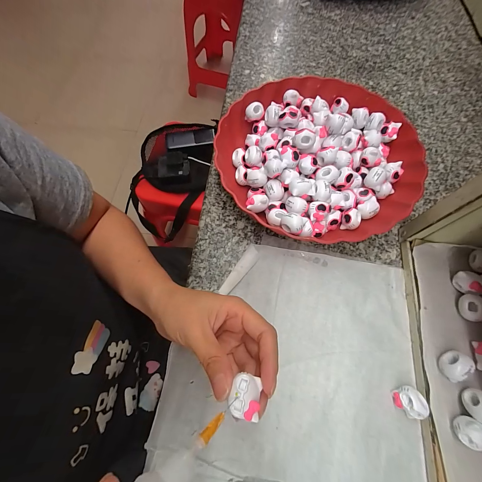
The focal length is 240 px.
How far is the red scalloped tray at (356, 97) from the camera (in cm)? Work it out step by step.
Endpoints: (213, 163), (427, 163)
True span ≈ 27.3 cm
Span in the image = 427 - 213 = 214 px
Depth = focal length · true span / span in the image = 240 · 27.3 / 214 = 30.6 cm
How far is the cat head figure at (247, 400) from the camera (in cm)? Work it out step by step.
Endpoints: (244, 372), (245, 420)
True span ≈ 3.1 cm
Span in the image = √((245 - 244)² + (420 - 372)²) = 48 px
Depth = focal length · true span / span in the image = 240 · 3.1 / 48 = 15.5 cm
